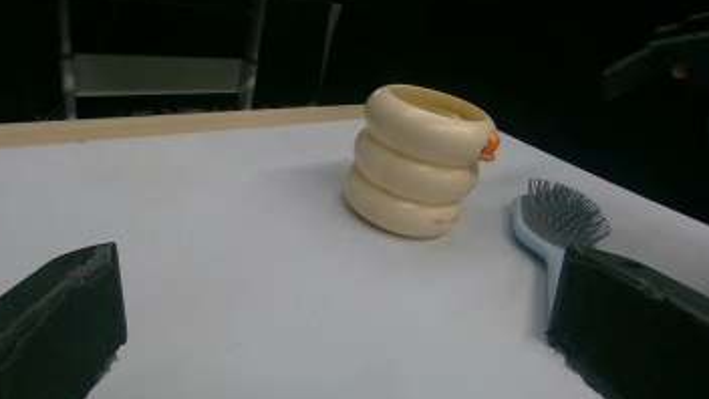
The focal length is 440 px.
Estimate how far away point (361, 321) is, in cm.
26.5
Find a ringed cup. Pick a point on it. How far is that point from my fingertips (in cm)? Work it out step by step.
Where the fingertips would meet: at (335, 258), depth ≈ 11.4 cm
Ringed cup: at (419, 162), depth ≈ 31.7 cm
Forward = object depth - fingertip depth = 31.7 - 11.4 = 20.3 cm
Right of the fingertips ≈ 7.9 cm
Down from the fingertips ≈ -5.7 cm
Distance = √(forward² + right² + down²) = √(20.3² + 7.9² + (-5.7)²) = 22.5 cm
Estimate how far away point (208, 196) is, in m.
0.345
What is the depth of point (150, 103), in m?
1.779
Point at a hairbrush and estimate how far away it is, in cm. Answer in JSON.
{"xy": [556, 224], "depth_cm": 37.8}
